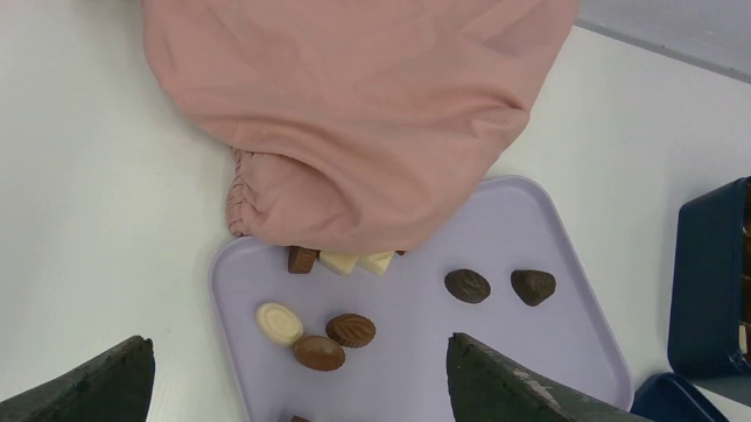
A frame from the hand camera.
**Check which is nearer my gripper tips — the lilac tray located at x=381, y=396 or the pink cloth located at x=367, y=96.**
The lilac tray

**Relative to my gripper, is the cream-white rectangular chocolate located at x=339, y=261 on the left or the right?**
Right

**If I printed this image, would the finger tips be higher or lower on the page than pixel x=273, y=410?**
Higher

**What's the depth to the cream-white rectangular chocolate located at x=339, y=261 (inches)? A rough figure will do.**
15 inches

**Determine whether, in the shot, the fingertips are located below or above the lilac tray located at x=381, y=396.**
Above

